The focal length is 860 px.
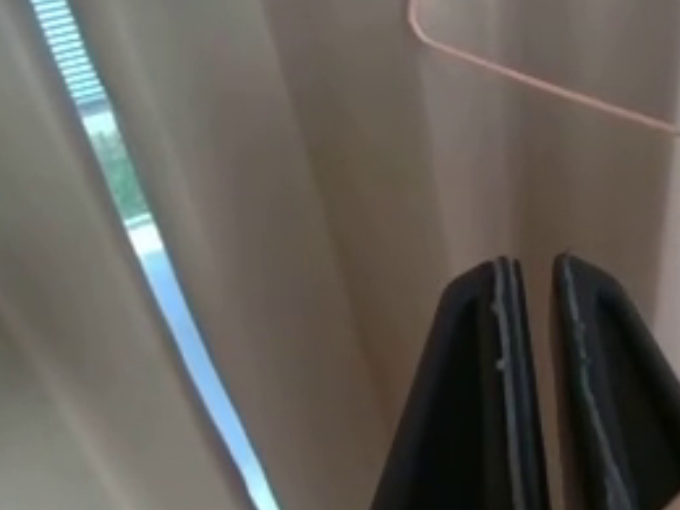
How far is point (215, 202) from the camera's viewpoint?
1.922 ft

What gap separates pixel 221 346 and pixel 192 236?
4.09 inches

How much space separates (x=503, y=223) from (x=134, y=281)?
27.5cm

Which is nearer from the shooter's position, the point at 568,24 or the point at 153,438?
the point at 568,24

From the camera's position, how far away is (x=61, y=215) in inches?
22.98

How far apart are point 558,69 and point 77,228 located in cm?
34.0

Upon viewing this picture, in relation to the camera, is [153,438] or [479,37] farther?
[153,438]

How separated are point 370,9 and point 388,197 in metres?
0.14

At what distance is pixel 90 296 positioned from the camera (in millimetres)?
625

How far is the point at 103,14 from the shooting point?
0.51 m

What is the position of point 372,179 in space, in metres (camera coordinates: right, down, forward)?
(0.026, -0.054, 0.621)

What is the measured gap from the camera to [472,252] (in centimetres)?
67.3

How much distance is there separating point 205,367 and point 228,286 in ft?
0.28

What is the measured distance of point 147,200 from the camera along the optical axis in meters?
0.58

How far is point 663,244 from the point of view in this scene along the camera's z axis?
2.291 feet

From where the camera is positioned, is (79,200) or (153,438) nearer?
(79,200)

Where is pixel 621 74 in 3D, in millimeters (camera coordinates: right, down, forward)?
(201, -129, 597)

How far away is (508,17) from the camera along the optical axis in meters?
0.56

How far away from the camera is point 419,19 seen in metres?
0.55

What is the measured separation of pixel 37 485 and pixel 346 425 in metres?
0.26

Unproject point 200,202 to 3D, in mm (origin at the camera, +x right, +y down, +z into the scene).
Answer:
(-88, -33, 580)
